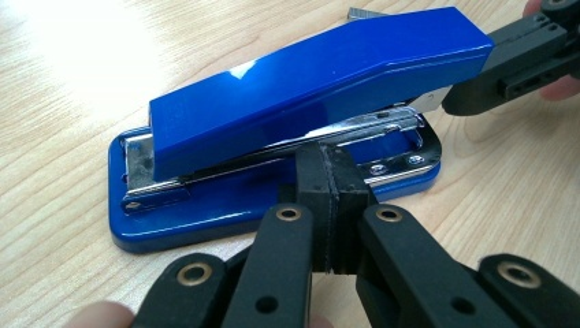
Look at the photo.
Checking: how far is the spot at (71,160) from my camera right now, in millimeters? Somewhere near 120 millimeters.
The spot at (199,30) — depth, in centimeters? It's about 17.8 centimeters away.
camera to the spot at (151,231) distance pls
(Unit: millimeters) 98 millimeters, roughly.
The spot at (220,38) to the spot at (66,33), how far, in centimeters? Approximately 8.4 centimeters.
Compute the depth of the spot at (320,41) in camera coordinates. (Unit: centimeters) 9.4 centimeters.
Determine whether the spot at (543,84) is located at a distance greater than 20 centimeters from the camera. nope
